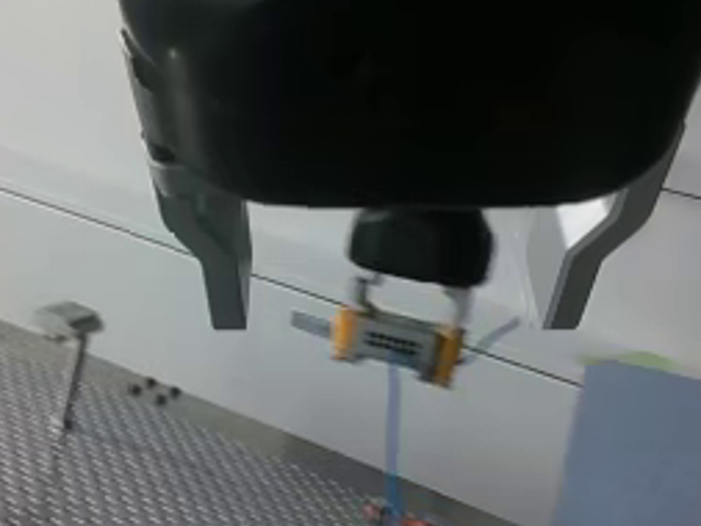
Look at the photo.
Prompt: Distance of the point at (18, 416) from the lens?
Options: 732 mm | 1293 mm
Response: 732 mm

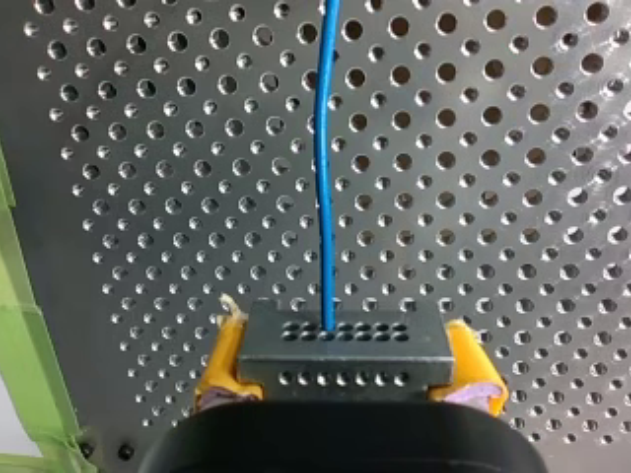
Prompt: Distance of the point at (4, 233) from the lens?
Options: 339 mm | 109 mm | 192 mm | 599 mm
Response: 339 mm

